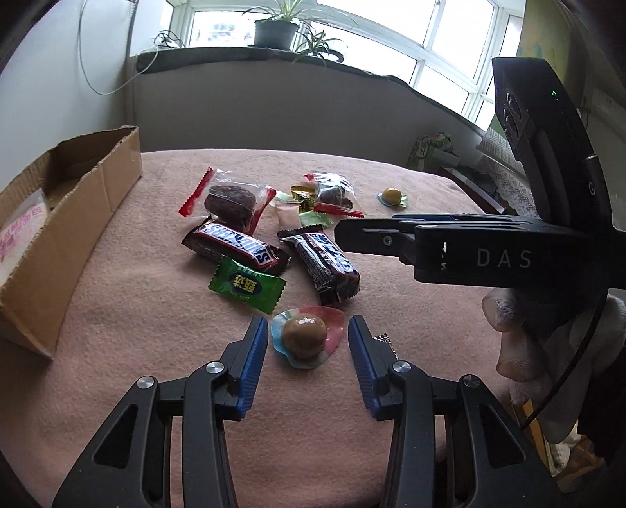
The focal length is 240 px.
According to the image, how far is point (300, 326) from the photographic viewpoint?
0.131 m

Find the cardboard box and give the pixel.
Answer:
(99, 183)

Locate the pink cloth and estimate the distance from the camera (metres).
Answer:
[136,312], 0.125 metres

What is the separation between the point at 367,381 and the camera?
7.8 cm

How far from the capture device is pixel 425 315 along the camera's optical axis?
178mm

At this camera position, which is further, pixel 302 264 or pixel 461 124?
pixel 461 124

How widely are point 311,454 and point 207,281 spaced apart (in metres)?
0.128

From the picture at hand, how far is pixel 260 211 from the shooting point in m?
0.197

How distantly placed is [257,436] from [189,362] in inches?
2.16

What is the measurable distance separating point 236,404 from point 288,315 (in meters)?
0.090

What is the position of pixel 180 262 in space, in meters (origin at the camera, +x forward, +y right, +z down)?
(0.164, -0.096, 0.002)

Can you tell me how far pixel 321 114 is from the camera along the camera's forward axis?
70.4 centimetres

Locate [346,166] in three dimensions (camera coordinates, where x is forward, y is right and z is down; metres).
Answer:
(0.361, 0.061, -0.149)

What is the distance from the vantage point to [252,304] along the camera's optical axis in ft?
0.483

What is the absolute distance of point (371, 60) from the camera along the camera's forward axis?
1.158 meters

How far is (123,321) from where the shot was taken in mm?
117

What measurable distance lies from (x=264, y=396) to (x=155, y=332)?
0.076m

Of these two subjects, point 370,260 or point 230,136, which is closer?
point 370,260

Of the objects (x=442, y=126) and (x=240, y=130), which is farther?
(x=442, y=126)
